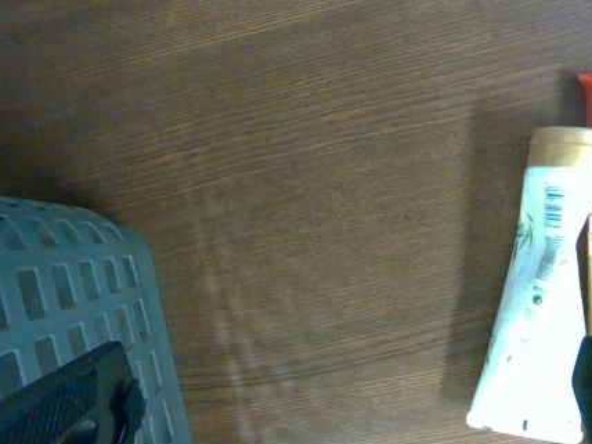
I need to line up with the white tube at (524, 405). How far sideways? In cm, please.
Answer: right 11.7 centimetres
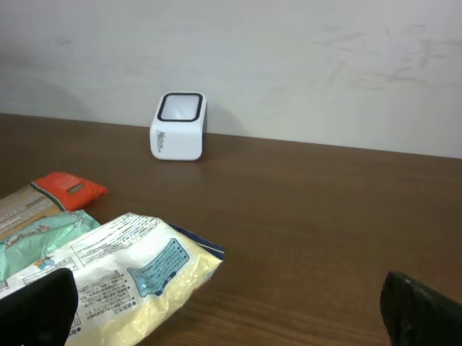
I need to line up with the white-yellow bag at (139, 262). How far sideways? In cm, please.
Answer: left 8.5 centimetres
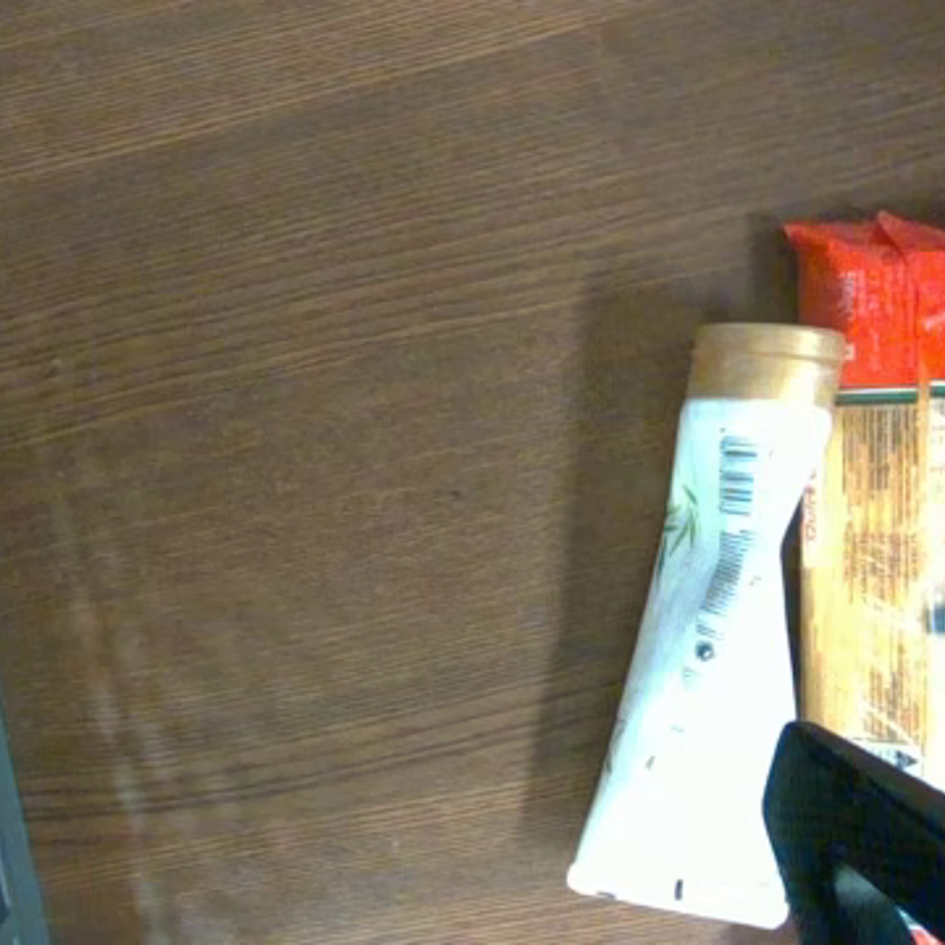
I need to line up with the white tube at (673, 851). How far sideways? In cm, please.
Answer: right 11.7 centimetres
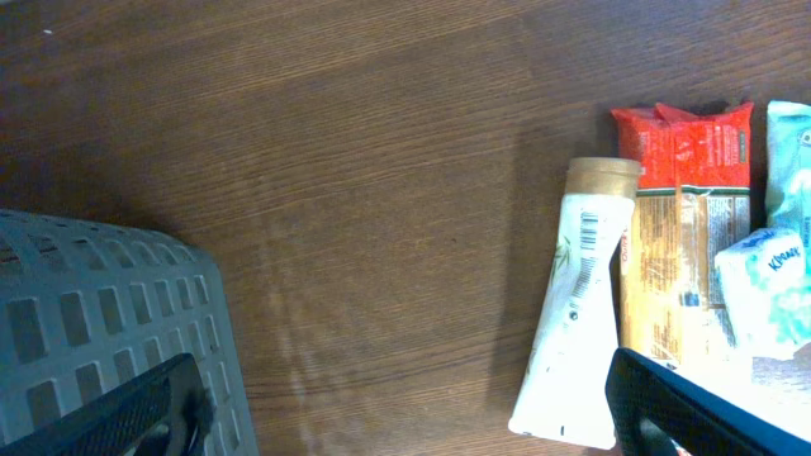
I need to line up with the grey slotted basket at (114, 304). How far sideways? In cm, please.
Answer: left 15.7 centimetres
